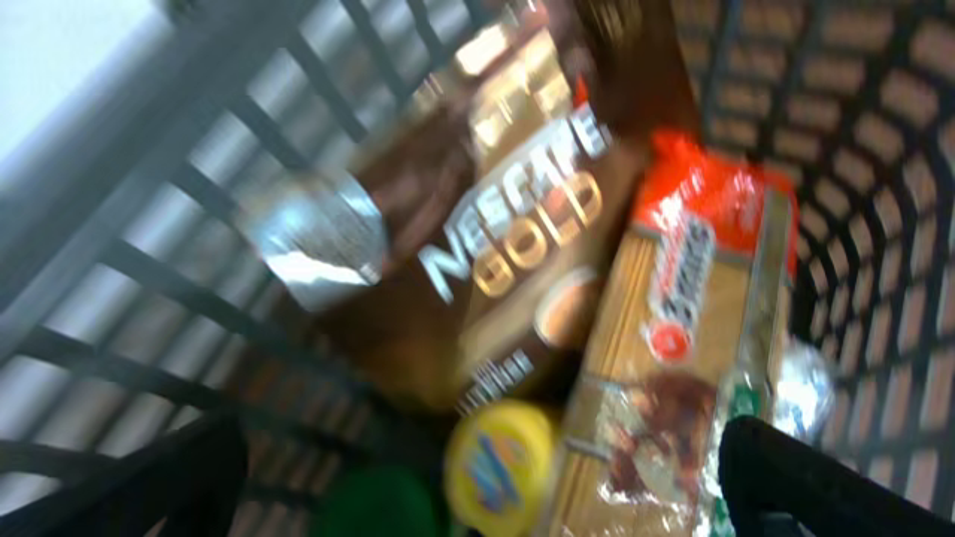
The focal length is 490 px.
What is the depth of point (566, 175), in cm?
23.2
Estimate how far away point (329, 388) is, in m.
0.284
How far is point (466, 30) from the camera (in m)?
0.283
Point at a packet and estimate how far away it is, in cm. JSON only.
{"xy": [684, 348], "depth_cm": 19.7}
